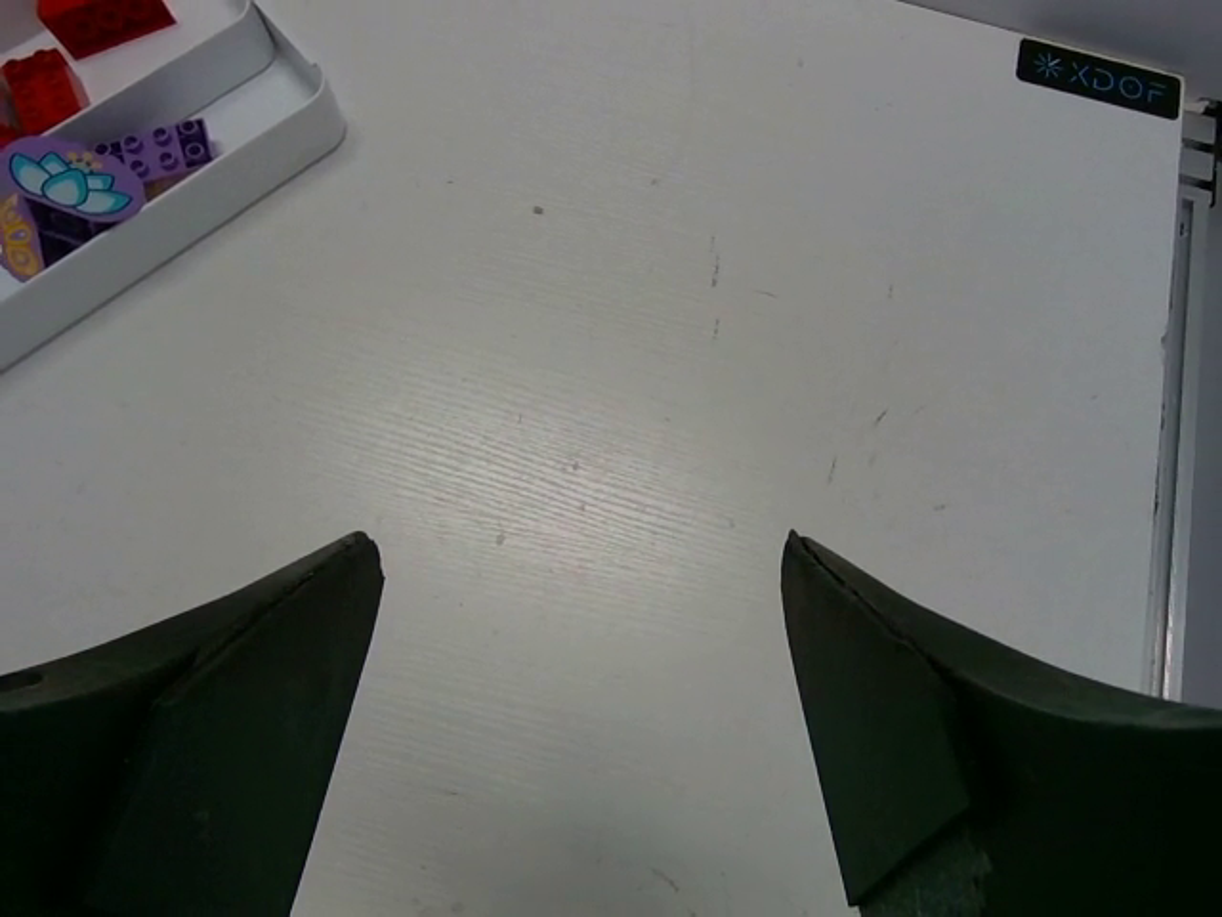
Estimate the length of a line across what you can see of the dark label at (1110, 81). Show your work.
Physical size ≈ 10.9 cm
Edges: (1018, 57), (1178, 100)
Size in pixels = sqrt((1178 - 1018)^2 + (100 - 57)^2) = 166 px
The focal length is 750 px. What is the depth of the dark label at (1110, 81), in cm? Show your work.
Distance = focal length * physical size / size in pixels = 750 * 10.9 / 166 = 49.2 cm
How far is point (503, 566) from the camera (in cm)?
39.9
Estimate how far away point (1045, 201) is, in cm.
46.5
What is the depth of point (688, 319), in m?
0.435
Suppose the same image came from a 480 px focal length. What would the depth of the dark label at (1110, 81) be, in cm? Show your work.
Distance = focal length * physical size / size in pixels = 480 * 10.9 / 166 = 31.5 cm
